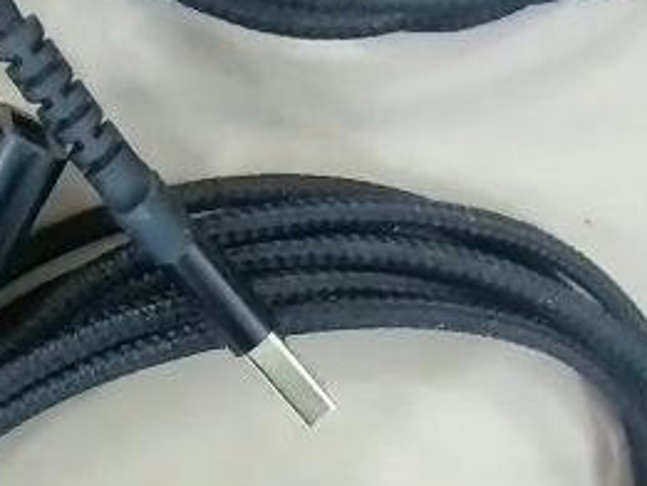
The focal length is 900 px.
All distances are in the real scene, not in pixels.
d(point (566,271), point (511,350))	19 millimeters.
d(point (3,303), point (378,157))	58 millimeters.
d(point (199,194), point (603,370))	71 millimeters.
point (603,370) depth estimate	142 millimeters.
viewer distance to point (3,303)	120 millimeters.
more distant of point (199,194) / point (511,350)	Point (511,350).
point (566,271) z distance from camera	137 millimeters.
